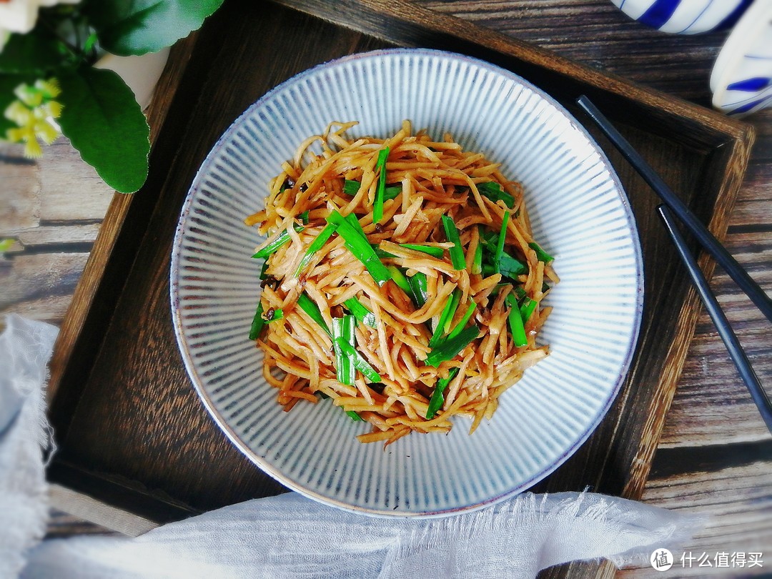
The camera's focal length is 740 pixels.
est. distance pixel [738, 47] to the bowl rim at pixel [273, 469]:
284 millimetres
farther object (the blue and white porcelain dish at pixel [556, 219] | the green leaf at pixel [105, 126]):
the blue and white porcelain dish
the bowl rim at pixel [273, 469] to pixel [3, 131] depth separation:
70 millimetres
3D dist the chopped green onion at pixel [379, 185] to the green leaf at pixel [105, 126]:
121 millimetres
Distance (pixel [3, 131], the blue and white porcelain dish at pixel [556, 219]):
246 millimetres
pixel [738, 47] distance to camera:
336 millimetres
sensor-to-chopped green onion at pixel [379, 185] distance:
342 millimetres
